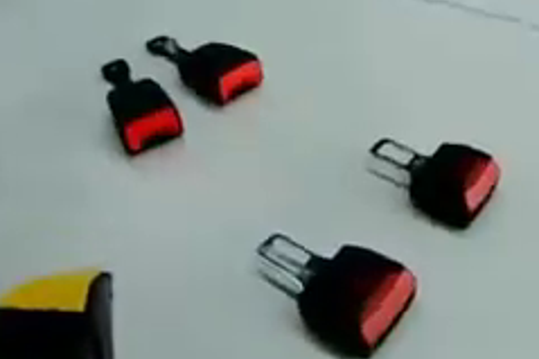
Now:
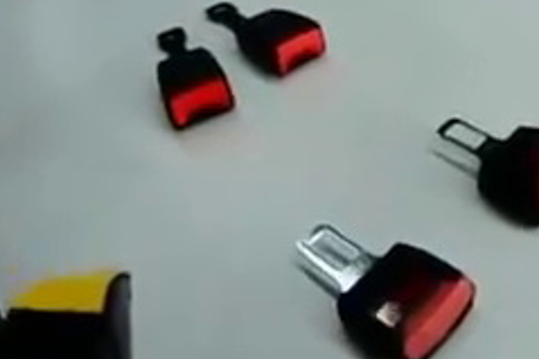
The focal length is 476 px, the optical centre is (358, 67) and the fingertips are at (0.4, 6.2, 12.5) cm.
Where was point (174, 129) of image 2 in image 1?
[127, 155]
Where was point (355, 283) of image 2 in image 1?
[309, 282]
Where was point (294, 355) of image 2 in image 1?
[257, 347]
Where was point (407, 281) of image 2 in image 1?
[357, 277]
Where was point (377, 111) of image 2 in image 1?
[312, 135]
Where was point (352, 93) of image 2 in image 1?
[288, 119]
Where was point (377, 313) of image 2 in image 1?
[333, 306]
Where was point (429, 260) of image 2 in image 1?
[376, 259]
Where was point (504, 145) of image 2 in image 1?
[430, 160]
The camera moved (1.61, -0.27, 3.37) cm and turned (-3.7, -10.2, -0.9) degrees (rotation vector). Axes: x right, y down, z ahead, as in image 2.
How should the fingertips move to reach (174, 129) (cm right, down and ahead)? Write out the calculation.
In image 1: (127, 155)
Lens distortion: too large to triangulate
Depth ≈ 32.6 cm
Right of the camera ≈ -13.4 cm
Down from the camera ≈ 4.6 cm
Offset = (right, down, depth) - fingertips = (-13.4, 4.6, 32.6) - (0.4, 6.2, 12.5) = (-13.8, -1.6, 20.1) cm
Would the fingertips close on that exact spot? no
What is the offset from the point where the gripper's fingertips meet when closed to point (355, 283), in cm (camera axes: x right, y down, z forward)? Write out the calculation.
In image 1: (309, 282)
Lens distortion: noticeable, but triangulation still works here
Corrected for the turn = (309, 282) rotated by (3.7, 10.2, 0.9) degrees = (391, 245)
Disparity in y = 245 - 283 = -38 px
Pixels from centre = 245 - 67 = 178 px
Depth = (focal length · move down - pixels from centre · move ahead) / disparity = (476 · (-0.27) - 178 · 3.37) / (-38) = (-128.52 - 599.86) / (-38) = -728.38 / (-38) = 19.2 cm
Right of the camera ≈ -0.1 cm
Down from the camera ≈ 9.4 cm
Offset = (right, down, depth) - fingertips = (-0.1, 9.4, 19.2) - (0.4, 6.2, 12.5) = (-0.5, 3.2, 6.7) cm
Would the fingertips close on that exact spot? no
